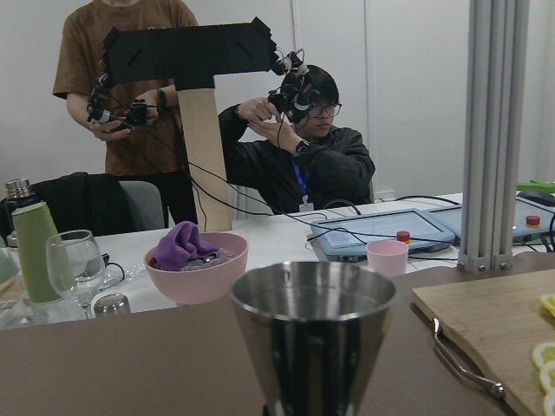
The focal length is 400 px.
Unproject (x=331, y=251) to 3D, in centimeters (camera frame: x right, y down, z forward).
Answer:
(11.8, 9.1, 88.4)

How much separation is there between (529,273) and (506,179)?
12.6 centimetres

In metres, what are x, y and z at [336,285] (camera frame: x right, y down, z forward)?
(0.027, 0.035, 0.189)

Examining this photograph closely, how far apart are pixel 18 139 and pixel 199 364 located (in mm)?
2322

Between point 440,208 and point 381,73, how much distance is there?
1.637 meters

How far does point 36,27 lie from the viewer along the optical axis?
6.916ft

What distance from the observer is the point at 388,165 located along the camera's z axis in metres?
2.662

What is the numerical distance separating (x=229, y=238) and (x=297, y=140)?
1.690 ft

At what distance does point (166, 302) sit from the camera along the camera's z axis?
77.6 centimetres

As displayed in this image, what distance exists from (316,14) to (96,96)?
1.624 m

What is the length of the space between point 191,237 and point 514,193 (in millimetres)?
542

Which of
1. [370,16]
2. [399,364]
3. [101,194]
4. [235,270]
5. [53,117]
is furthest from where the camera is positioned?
[370,16]

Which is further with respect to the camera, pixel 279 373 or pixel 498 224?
pixel 498 224

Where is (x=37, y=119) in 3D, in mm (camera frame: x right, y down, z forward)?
(-1328, -505, 2223)

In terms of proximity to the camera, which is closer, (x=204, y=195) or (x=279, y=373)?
(x=279, y=373)

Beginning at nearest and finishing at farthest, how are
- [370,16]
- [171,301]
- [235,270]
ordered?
1. [235,270]
2. [171,301]
3. [370,16]

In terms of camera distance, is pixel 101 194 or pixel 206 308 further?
pixel 101 194

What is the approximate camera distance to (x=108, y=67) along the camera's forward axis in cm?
101.8

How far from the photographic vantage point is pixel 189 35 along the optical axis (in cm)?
101.0

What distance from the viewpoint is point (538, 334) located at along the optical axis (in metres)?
0.402

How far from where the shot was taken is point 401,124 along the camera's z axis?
259.9 centimetres

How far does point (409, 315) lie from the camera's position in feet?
1.581

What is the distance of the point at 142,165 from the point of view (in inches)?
58.00
